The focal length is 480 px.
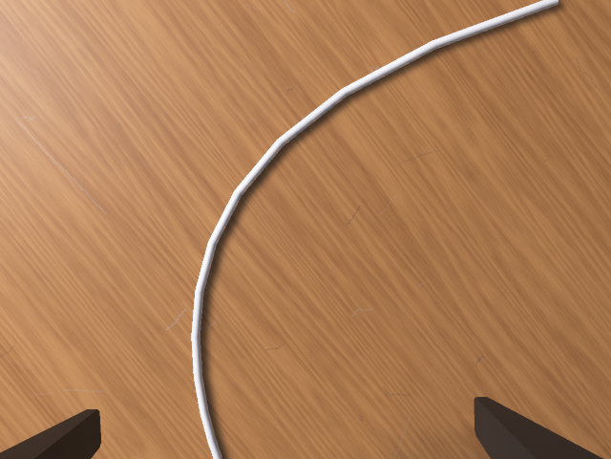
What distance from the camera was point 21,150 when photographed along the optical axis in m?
0.227

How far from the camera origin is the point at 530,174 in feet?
0.751

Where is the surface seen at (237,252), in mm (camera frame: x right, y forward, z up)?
(-33, 230, -11)

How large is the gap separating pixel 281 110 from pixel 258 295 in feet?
0.291

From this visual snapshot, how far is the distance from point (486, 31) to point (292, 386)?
19.2cm

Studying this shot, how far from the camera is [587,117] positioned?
228 millimetres

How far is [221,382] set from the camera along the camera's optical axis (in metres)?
0.234

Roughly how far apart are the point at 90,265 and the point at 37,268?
2.5 cm

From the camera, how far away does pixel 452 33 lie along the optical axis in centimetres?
22.2

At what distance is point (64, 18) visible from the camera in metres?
0.224

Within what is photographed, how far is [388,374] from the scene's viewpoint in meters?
0.234

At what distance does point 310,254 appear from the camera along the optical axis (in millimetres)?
231

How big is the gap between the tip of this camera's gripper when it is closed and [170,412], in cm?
12.4

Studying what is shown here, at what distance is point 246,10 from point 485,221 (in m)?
0.149

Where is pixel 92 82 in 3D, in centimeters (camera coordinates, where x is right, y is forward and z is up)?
(-10.0, 22.6, 6.9)

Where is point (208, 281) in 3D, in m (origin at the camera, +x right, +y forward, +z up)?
(-0.046, 0.231, -0.025)

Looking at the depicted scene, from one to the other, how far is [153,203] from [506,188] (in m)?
0.168

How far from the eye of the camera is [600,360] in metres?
0.234

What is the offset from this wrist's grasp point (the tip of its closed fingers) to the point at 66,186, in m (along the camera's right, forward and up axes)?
(-0.108, 0.096, 0.073)

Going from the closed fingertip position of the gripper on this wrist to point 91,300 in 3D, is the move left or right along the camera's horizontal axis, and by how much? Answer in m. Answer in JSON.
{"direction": "left", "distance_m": 0.097}

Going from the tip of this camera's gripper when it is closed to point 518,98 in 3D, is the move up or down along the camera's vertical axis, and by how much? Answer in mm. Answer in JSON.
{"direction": "up", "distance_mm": 114}

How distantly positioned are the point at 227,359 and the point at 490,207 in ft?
0.477
